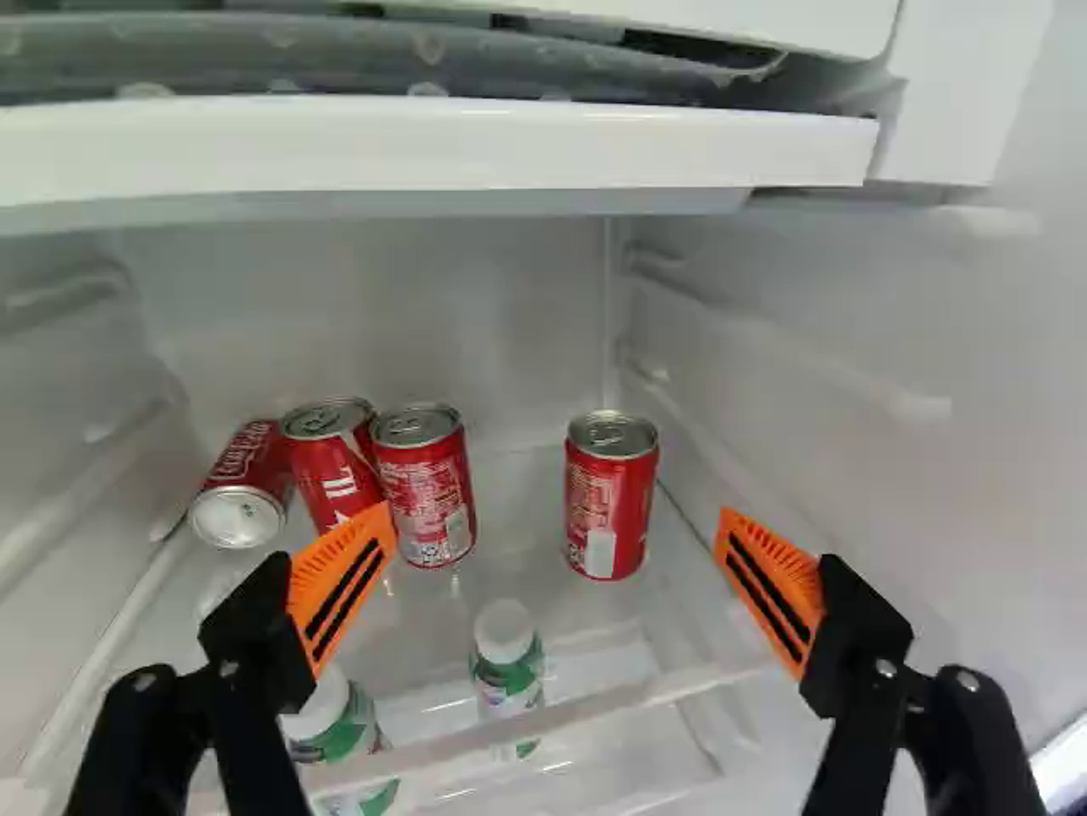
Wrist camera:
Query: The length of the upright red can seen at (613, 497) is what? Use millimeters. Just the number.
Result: 111
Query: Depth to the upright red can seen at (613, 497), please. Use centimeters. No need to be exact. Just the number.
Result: 24
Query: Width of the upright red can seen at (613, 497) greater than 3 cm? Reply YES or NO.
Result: YES
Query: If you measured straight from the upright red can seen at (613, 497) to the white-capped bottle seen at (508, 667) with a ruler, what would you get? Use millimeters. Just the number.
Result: 142
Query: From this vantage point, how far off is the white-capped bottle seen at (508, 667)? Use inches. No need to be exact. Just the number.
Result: 11
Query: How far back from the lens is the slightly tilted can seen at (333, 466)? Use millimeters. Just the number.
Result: 251
